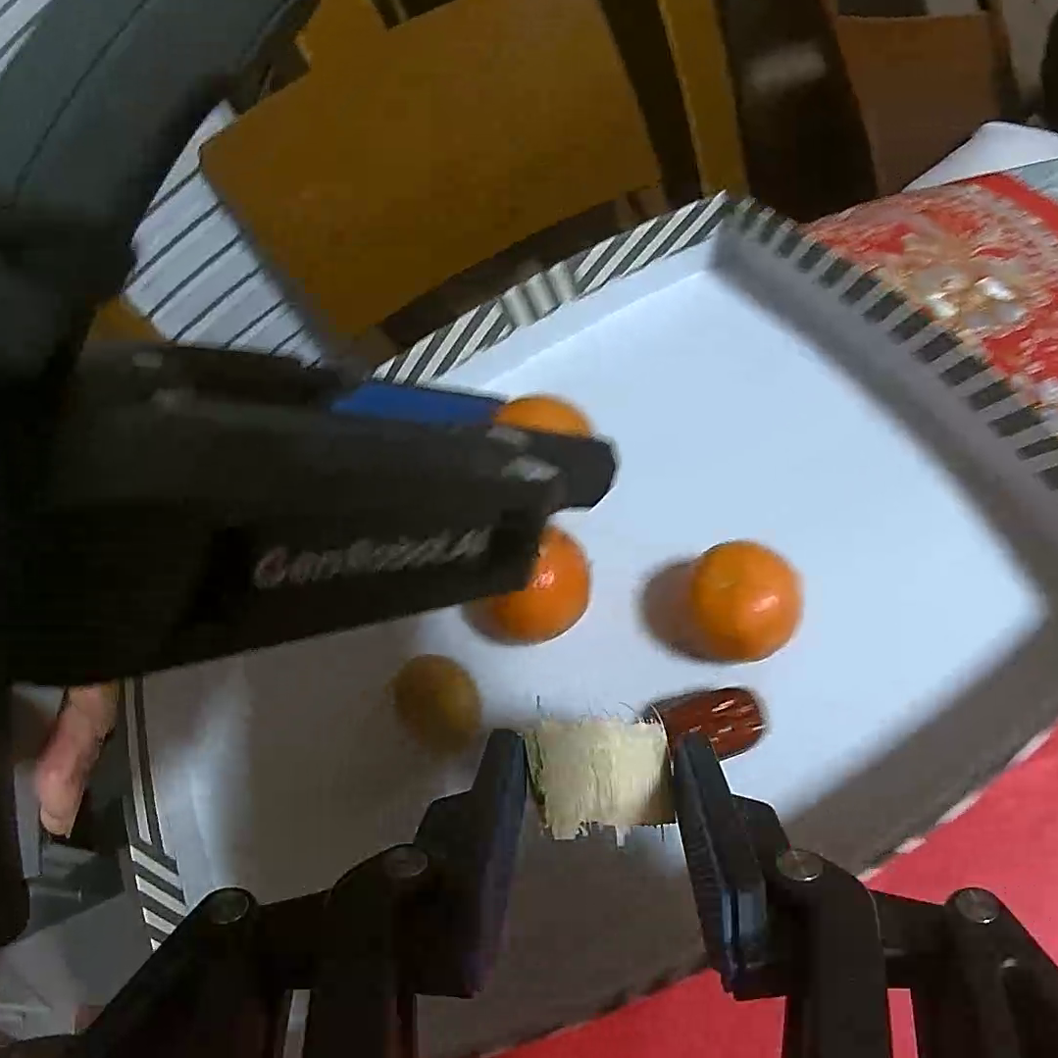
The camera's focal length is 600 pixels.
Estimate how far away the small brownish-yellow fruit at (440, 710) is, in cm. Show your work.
Real span ≈ 3.1 cm
Edge pixels: (416, 656), (460, 752)
Span in pixels = √((460 - 416)² + (752 - 656)²) = 106 px
Depth = focal length × real span / span in pixels = 600 × 3.1 / 106 = 17.5 cm
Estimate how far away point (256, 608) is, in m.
0.06
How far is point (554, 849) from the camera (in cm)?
15.7
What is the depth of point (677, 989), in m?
0.13
